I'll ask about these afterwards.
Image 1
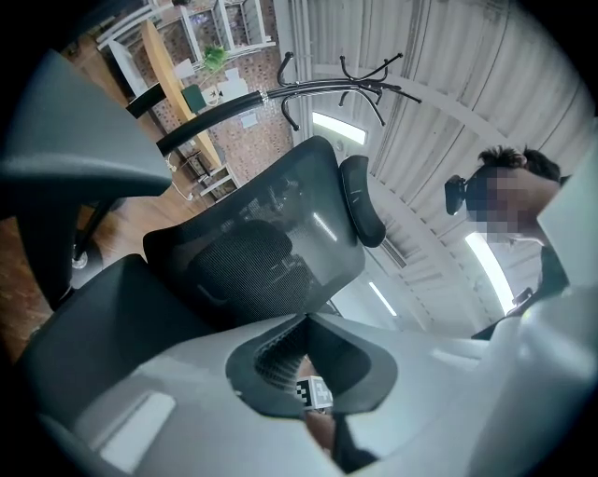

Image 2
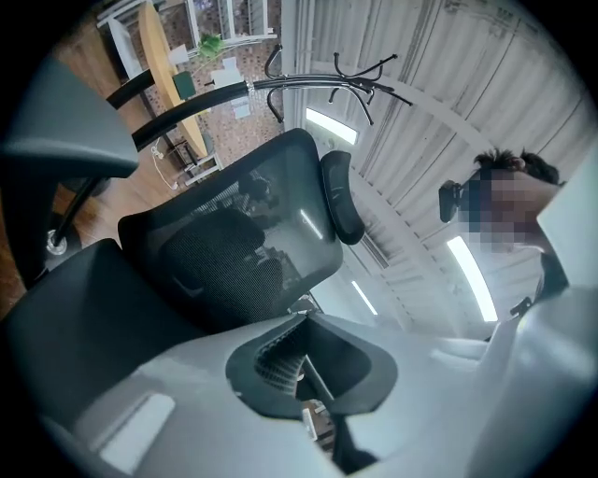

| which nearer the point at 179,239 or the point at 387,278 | the point at 179,239 |
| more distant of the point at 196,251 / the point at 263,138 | the point at 263,138 |
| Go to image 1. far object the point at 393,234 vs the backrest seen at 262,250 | the point at 393,234 |
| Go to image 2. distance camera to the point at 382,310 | 3.10 m |
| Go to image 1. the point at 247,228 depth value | 0.27 m |
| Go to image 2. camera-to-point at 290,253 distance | 0.40 m |
